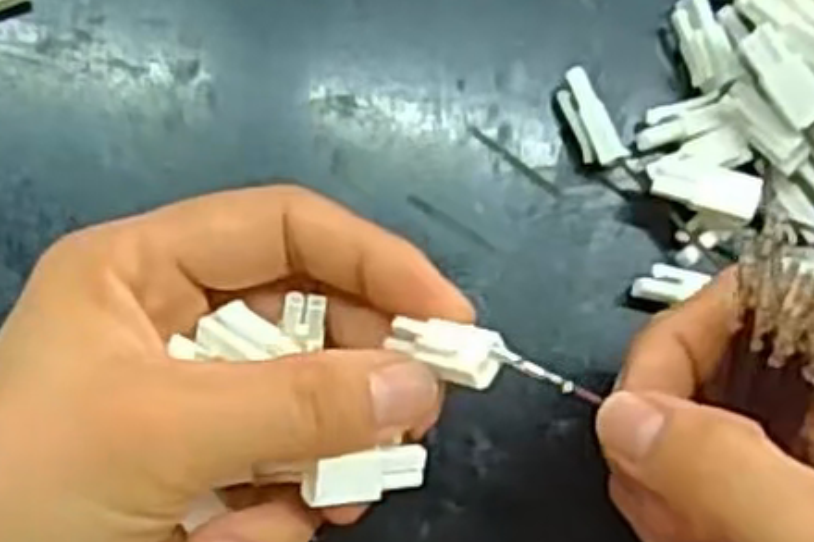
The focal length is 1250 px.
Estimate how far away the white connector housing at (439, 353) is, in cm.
24.4
